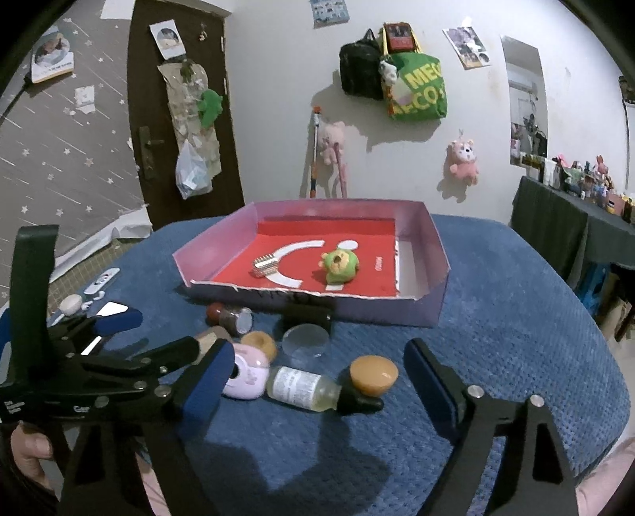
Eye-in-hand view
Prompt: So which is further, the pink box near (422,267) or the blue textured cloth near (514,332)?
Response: pink box

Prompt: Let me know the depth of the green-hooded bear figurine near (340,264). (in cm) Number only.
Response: 29.0

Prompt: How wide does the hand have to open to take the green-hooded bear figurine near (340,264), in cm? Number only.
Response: 4.0

